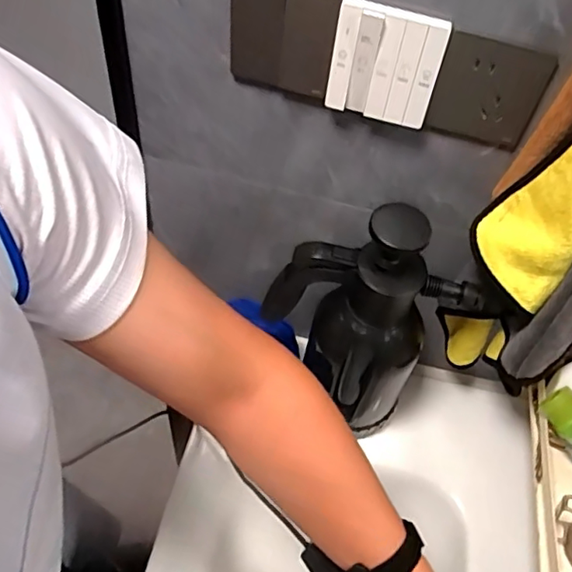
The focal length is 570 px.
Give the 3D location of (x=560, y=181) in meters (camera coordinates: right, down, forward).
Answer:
(0.224, -0.085, 0.450)

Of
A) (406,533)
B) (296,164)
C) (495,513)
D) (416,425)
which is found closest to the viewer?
(406,533)

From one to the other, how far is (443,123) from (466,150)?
3.6 centimetres

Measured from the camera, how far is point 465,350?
2.101ft

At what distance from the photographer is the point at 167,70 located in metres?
0.53

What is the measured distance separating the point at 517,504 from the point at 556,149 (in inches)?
16.54

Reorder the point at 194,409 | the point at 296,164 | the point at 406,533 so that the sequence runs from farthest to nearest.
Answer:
the point at 296,164
the point at 406,533
the point at 194,409

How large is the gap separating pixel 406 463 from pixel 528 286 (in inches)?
12.00

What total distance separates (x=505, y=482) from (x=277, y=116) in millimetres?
499

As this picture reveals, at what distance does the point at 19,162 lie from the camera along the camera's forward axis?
0.26 m

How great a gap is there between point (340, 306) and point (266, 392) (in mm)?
189

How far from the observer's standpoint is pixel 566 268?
485 millimetres

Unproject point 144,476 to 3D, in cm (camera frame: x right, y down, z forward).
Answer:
(-37.2, 50.7, 151.3)

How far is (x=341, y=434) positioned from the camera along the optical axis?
0.43 m

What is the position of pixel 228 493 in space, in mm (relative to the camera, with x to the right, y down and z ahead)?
(-67, 244, 658)

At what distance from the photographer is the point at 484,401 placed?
2.426 feet

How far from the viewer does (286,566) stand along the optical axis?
0.63 metres

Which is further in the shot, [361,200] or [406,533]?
[361,200]

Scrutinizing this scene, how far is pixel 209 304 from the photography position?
38.3 centimetres

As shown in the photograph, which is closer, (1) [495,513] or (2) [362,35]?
(2) [362,35]

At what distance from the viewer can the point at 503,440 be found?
703 mm

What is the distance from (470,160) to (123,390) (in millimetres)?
1371

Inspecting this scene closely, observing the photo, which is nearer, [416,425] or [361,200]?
[361,200]
